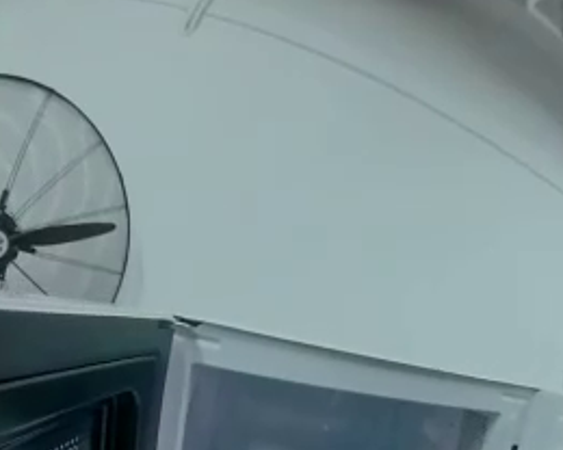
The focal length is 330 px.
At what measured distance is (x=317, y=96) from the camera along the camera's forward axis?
140.8 centimetres

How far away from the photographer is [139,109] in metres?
1.319

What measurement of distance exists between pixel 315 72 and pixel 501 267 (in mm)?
1219

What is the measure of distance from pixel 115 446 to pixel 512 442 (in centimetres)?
33.7

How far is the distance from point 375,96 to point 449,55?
0.569 metres

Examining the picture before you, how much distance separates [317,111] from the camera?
54.77 inches

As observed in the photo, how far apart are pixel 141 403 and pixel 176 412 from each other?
48 millimetres

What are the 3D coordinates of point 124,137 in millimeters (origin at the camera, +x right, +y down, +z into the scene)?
(-578, -333, 1286)

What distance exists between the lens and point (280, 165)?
1314 millimetres

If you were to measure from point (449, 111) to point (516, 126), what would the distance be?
46.0cm

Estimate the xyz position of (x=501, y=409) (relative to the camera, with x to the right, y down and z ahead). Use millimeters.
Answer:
(198, 167, 222)

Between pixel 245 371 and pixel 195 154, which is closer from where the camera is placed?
pixel 245 371

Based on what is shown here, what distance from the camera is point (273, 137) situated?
133.9 cm

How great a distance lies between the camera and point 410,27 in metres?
1.589

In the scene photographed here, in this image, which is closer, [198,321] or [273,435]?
[198,321]

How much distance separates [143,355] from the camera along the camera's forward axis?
0.182 m

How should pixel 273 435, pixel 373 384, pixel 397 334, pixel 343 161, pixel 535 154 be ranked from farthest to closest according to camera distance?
1. pixel 535 154
2. pixel 343 161
3. pixel 397 334
4. pixel 273 435
5. pixel 373 384

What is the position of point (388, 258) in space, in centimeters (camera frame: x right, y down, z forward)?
(41.7, 12.2, 126.4)

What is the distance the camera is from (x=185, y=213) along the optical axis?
48.69 inches

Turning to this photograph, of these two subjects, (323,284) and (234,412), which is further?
(323,284)

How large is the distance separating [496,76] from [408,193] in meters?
1.008

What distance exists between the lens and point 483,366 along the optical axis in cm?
117.6

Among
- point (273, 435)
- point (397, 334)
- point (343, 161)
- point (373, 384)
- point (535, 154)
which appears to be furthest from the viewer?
point (535, 154)
